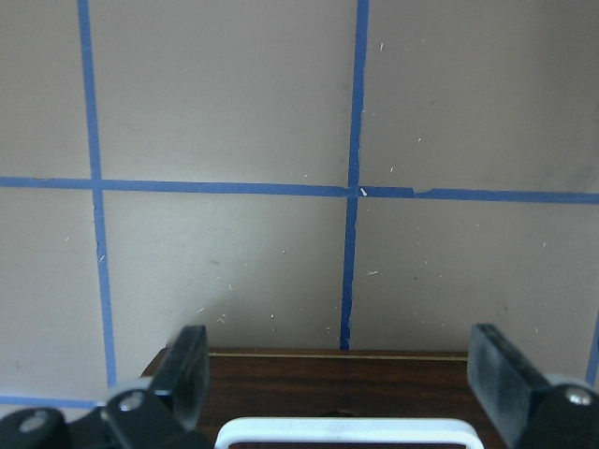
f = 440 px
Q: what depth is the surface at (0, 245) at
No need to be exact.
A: 43cm
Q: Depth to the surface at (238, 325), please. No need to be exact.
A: 43cm
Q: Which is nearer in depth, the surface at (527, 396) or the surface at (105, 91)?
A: the surface at (527, 396)
